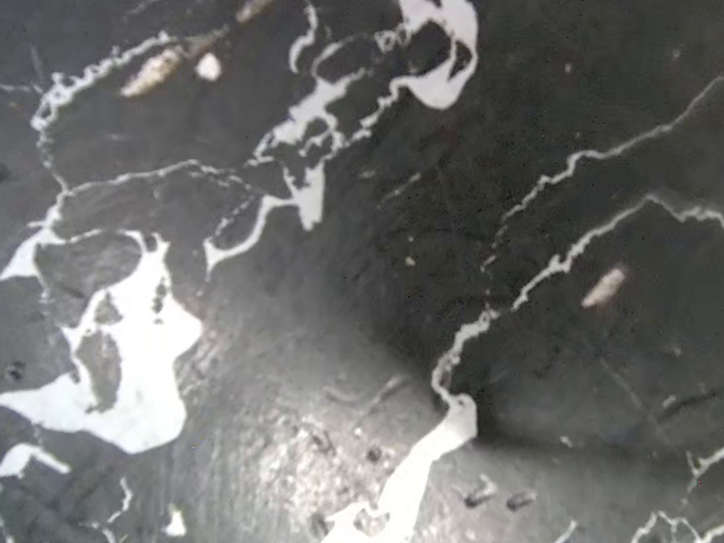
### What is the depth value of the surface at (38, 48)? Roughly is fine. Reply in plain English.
Measured from the camera, the surface at (38, 48) is 10cm away.

